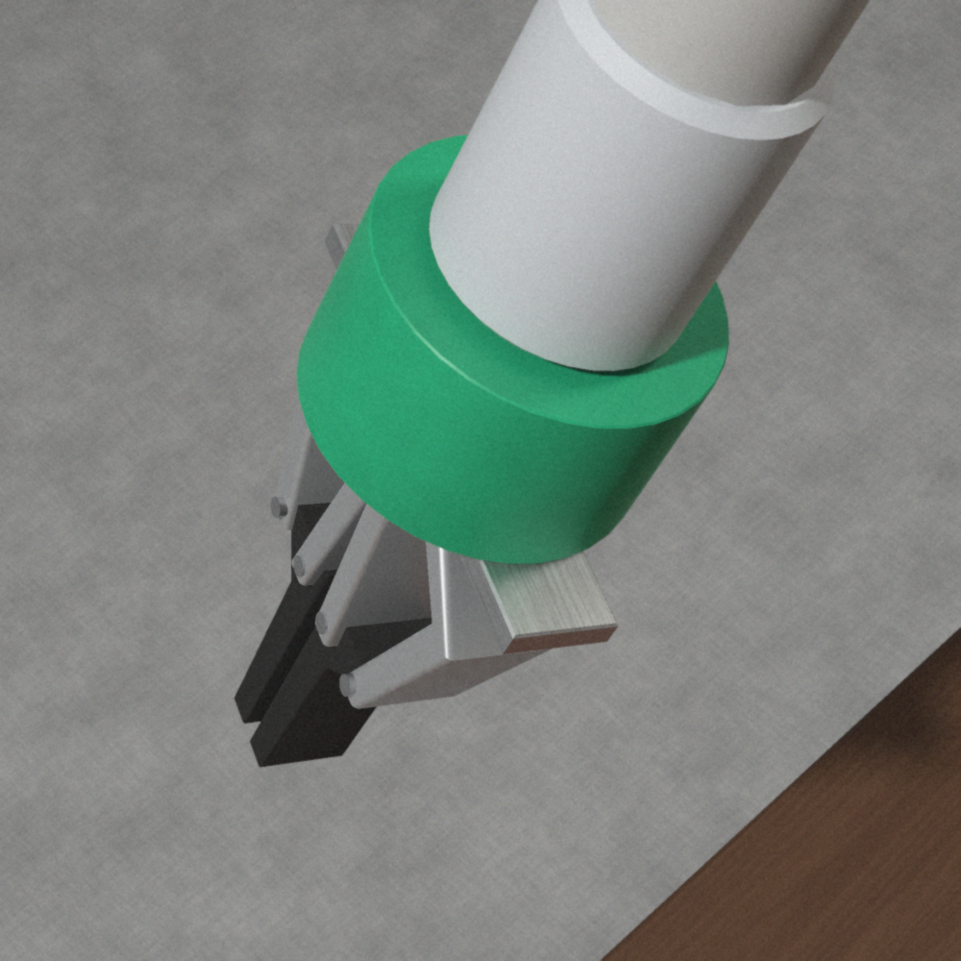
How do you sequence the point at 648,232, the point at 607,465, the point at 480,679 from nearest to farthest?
1. the point at 648,232
2. the point at 607,465
3. the point at 480,679

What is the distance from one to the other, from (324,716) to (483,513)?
0.346 ft

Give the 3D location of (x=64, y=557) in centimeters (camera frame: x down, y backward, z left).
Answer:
(5.9, -185.2, 31.5)

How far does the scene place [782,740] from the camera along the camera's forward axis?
5.566 ft

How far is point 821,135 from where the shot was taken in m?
2.03

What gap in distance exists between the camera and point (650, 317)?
0.41 metres

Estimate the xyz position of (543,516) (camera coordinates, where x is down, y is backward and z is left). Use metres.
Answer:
(0.006, -0.433, -0.011)

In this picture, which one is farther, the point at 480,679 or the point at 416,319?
the point at 480,679

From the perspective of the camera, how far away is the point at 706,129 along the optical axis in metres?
0.38

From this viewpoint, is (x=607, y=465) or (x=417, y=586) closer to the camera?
(x=607, y=465)

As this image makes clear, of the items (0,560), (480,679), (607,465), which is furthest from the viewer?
(0,560)

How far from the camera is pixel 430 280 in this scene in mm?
421

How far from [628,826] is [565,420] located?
128.4 centimetres

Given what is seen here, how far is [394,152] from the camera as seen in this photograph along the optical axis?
2.07m

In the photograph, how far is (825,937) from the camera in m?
0.67

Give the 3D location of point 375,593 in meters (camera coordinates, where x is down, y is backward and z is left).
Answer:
(0.022, -0.485, 0.021)

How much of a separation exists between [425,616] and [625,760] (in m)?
1.22

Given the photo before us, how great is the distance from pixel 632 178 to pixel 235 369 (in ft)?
5.17

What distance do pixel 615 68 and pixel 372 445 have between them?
0.291 feet

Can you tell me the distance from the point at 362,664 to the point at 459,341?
0.314 feet

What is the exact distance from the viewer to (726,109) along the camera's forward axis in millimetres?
377

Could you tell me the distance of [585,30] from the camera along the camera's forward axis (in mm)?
378

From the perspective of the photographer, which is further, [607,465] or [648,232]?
[607,465]
